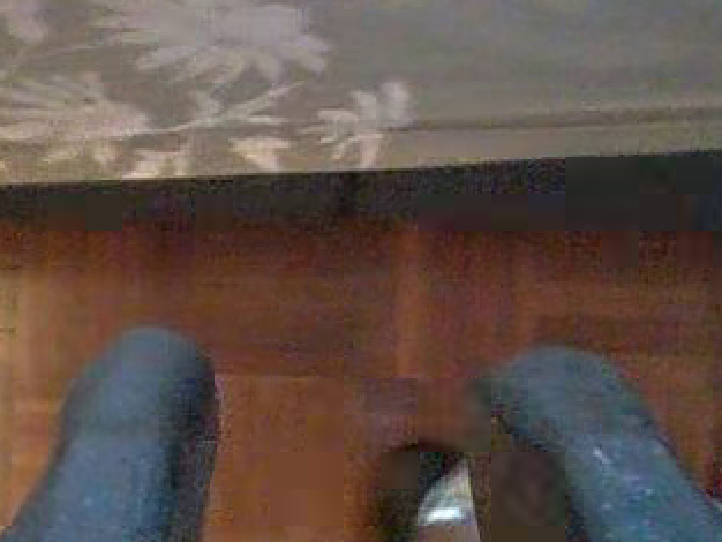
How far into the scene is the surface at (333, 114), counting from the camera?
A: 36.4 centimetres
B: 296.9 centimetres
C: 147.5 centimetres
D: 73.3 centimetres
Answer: A
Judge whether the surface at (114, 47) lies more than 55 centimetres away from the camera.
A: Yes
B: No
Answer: B
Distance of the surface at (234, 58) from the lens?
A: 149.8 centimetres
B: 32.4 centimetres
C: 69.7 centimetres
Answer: B
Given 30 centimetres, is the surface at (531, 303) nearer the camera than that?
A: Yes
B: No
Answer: B
